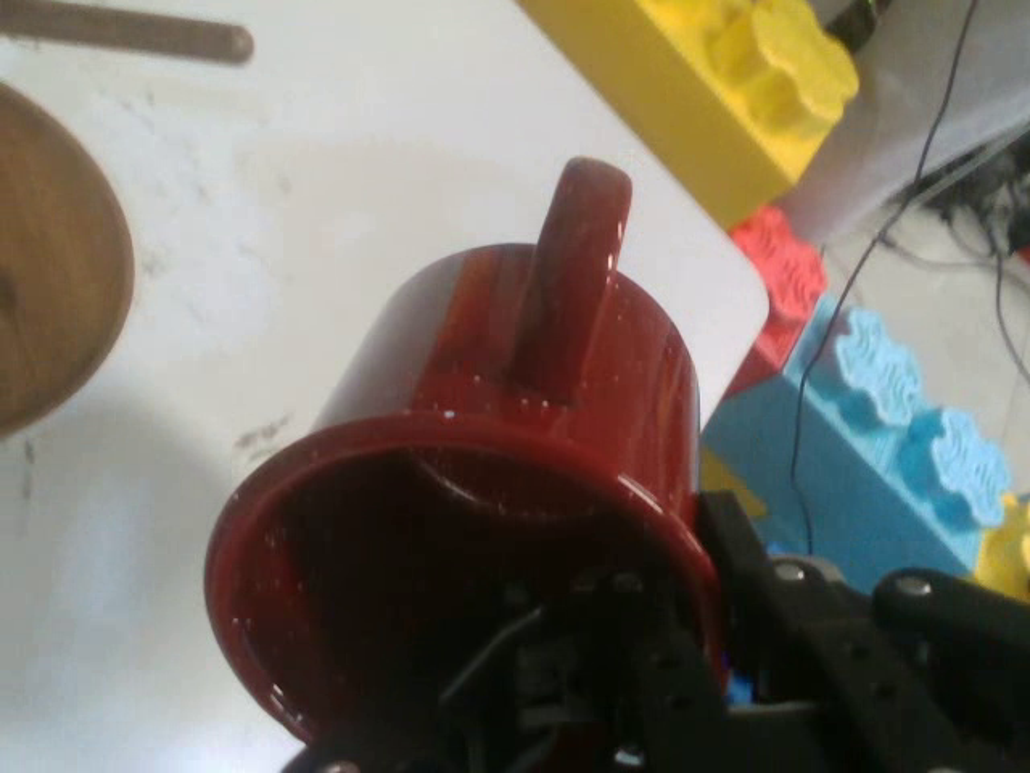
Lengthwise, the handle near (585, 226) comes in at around 1.5 in.
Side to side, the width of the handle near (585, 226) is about 0.5 in.
